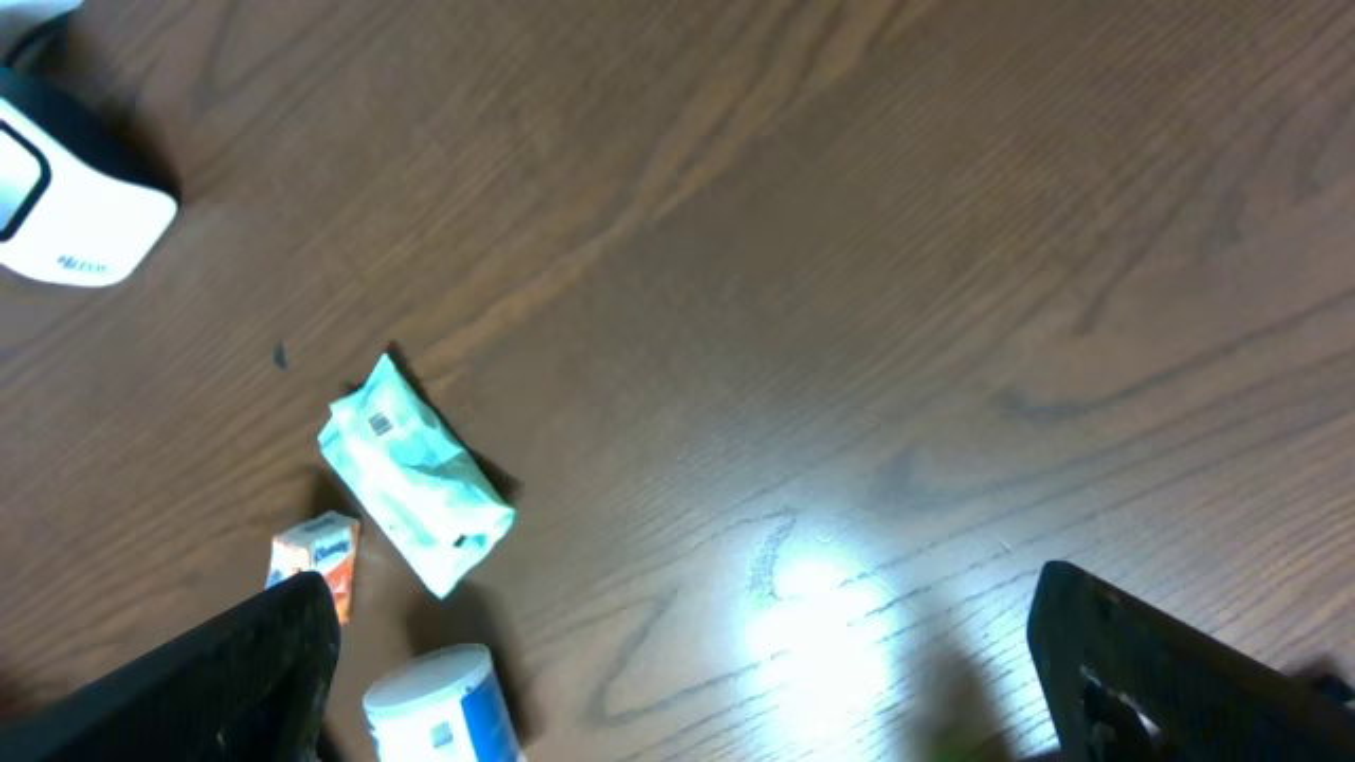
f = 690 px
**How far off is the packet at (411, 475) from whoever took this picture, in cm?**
41.0 cm.

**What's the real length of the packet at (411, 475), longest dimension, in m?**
0.128 m.

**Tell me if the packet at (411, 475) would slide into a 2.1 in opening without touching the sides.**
No.

